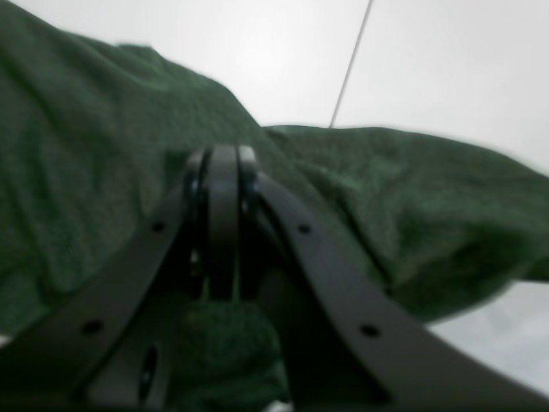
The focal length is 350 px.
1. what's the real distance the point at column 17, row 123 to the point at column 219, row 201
Around 120 mm.
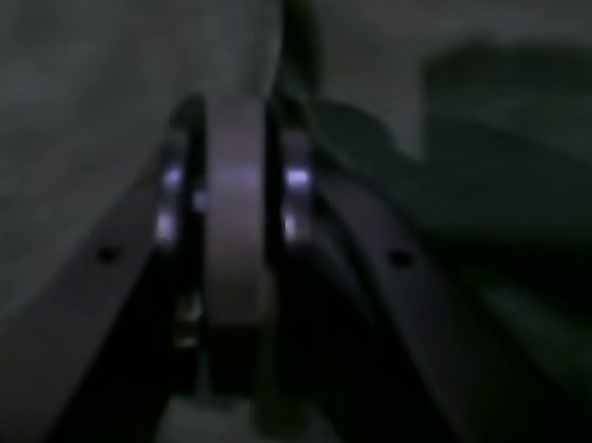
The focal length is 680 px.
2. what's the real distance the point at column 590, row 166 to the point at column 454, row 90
Around 25 mm.
